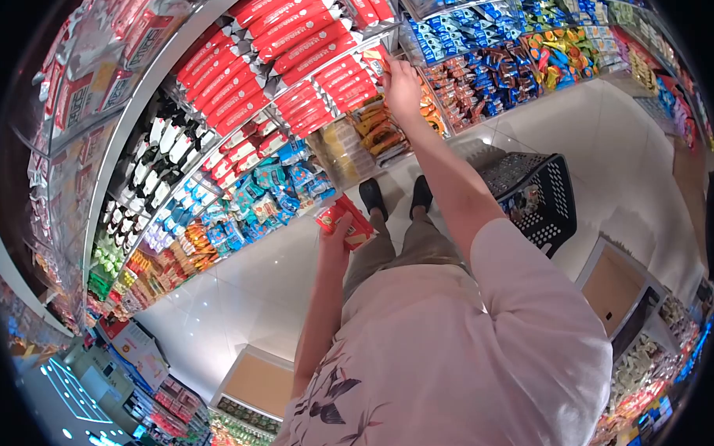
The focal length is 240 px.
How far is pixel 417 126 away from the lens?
40.3 centimetres

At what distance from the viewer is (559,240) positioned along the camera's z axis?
0.774 metres

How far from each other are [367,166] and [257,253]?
3.975 feet

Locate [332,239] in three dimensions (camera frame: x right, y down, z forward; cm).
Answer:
(-4.4, 3.0, 42.5)

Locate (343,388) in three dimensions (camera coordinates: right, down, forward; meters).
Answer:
(-0.015, 0.170, 0.206)

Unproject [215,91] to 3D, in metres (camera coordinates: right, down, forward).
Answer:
(-0.185, -0.172, 0.240)

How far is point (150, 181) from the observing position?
0.366 metres

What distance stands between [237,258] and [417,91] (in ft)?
5.677

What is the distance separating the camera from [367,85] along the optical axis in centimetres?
47.5

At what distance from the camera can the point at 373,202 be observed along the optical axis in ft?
4.213

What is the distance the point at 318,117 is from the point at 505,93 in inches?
24.64

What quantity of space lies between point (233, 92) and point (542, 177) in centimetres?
120.5

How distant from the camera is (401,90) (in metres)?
0.403

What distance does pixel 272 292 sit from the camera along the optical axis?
1.762 metres

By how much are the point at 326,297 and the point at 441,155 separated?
1.015 feet

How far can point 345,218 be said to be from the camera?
42.4 cm

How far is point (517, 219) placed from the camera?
1.041 m

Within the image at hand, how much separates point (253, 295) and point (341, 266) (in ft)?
5.617
